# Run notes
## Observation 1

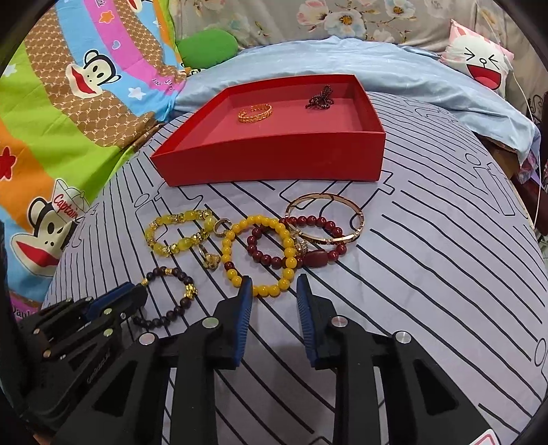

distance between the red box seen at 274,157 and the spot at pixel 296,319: 13 cm
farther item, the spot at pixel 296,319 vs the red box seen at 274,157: The red box seen at 274,157
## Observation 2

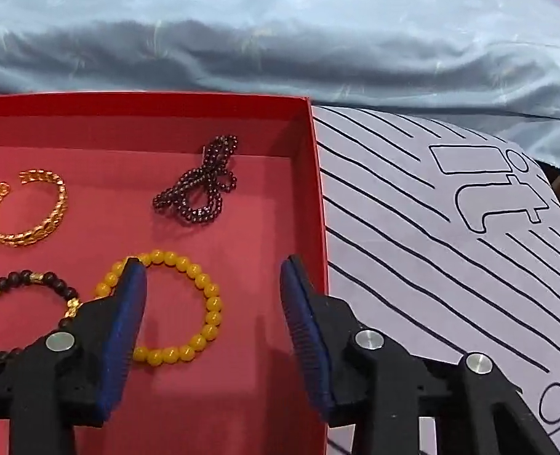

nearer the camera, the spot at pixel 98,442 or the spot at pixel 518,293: The spot at pixel 98,442
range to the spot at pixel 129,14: 29 cm
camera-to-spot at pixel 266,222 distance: 22 cm
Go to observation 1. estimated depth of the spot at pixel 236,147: 18 cm
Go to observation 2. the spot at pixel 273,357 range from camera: 17 cm
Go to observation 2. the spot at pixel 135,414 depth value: 15 cm
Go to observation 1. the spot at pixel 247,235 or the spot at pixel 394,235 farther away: The spot at pixel 247,235
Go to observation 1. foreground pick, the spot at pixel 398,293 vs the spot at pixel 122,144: The spot at pixel 398,293
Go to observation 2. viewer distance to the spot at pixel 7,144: 23 cm
